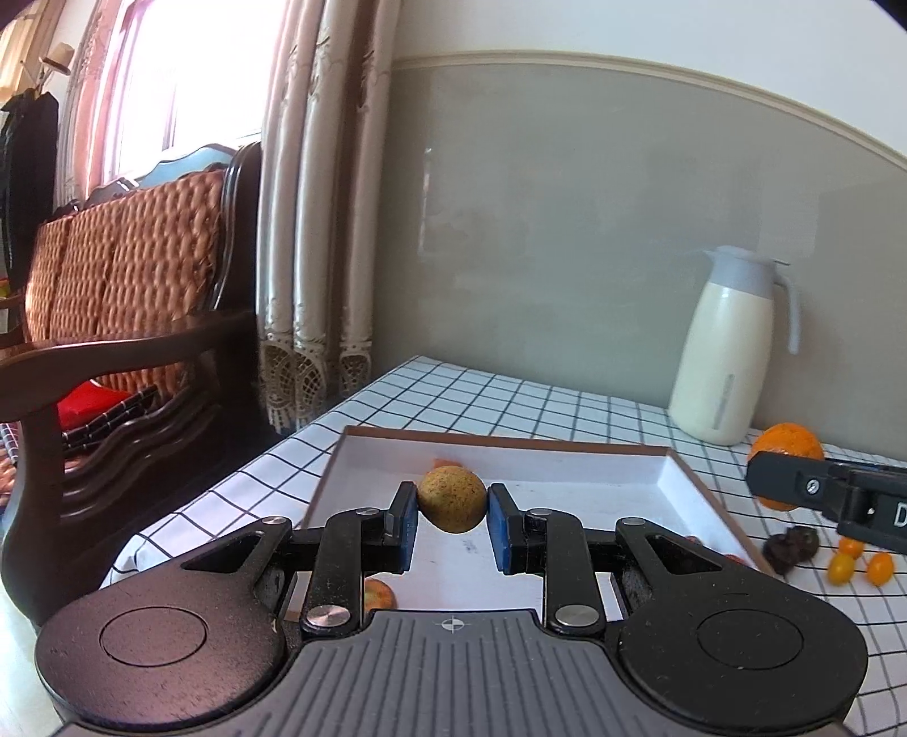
Q: In the picture, if the round brownish-yellow fruit near (452, 495) slid a little to the right, would the sideways gap between the round brownish-yellow fruit near (452, 495) and the round orange fruit near (788, 439) widen?
Options: no | yes
A: no
Q: Is it accurate to tell a viewer of this photo that the round orange fruit near (788, 439) sits on the right side of the round brownish-yellow fruit near (452, 495)?
Options: no | yes
A: yes
